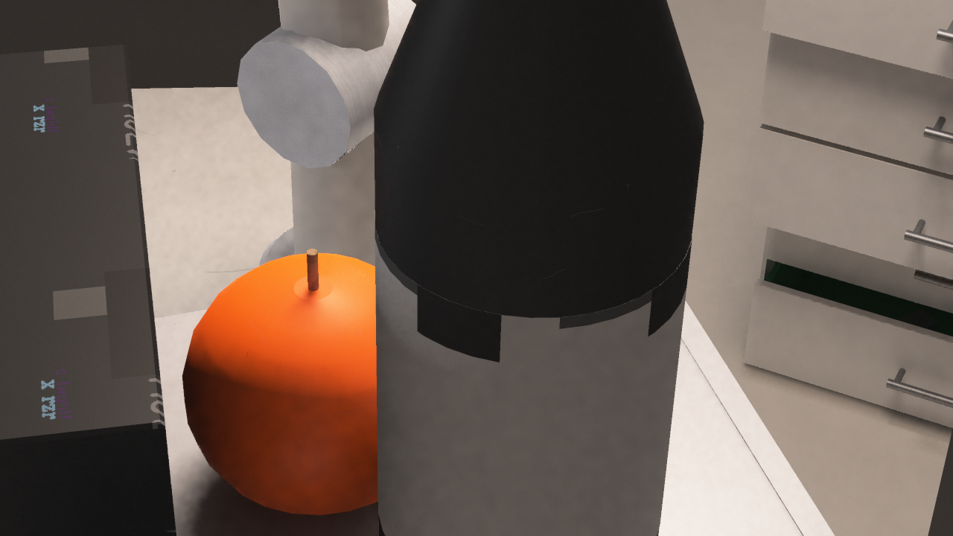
Operator: Need depth of the spot at column 260, row 427 from the camera. Measure in millimetres. Number only.
Robot: 434
Operator: The spot at column 307, row 246: less than 2000 millimeters from camera? Return a boolean.
Robot: True
Operator: Which object, the spot at column 544, row 525 or the spot at column 479, row 8, has more distance to the camera?
Robot: spot at column 544, row 525
Operator: When you look at this photo, can you tell me which of the two, the spot at column 352, row 252 or the spot at column 62, row 31, is positioned farther away from the camera that took it?
Robot: spot at column 62, row 31
Operator: From the spot at column 352, row 252, how far is the spot at column 544, row 525 (millimetres)? Number only.
Robot: 612
Operator: If I drew a straight line from the spot at column 62, row 31 to the spot at column 307, row 246, how long would it be (millimetres)? Number only.
Robot: 283
Operator: What is the distance between the camera and the spot at column 502, row 403 (millimetres)? Number only.
Robot: 360
Operator: Give an estimate of the distance between the spot at column 502, row 403 and the spot at column 479, row 8. Measure in millimetres. Number only.
Robot: 76
